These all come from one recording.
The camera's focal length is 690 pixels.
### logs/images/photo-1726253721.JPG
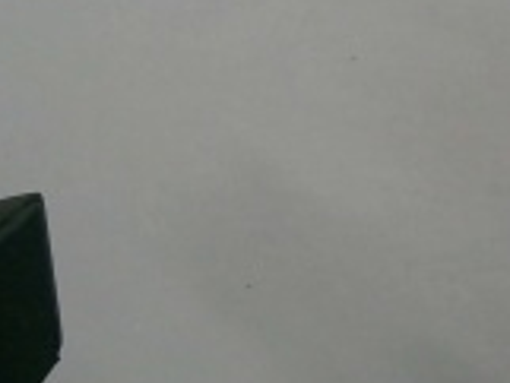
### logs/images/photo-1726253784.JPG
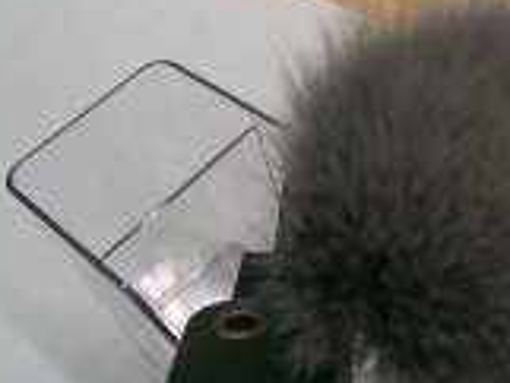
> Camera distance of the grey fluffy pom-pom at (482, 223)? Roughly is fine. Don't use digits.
Sixty-four millimetres.
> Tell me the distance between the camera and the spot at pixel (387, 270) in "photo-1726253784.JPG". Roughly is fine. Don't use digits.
Sixty-seven millimetres.
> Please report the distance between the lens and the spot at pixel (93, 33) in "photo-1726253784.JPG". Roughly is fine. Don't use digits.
Four hundred thirteen millimetres.
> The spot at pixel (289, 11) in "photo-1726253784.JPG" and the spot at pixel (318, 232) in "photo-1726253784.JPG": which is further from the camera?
The spot at pixel (289, 11) in "photo-1726253784.JPG".
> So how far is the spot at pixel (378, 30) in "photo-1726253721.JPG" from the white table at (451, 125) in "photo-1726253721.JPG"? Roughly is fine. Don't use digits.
Forty-two millimetres.
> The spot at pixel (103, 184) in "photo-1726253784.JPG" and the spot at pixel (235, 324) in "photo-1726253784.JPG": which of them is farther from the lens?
The spot at pixel (103, 184) in "photo-1726253784.JPG".
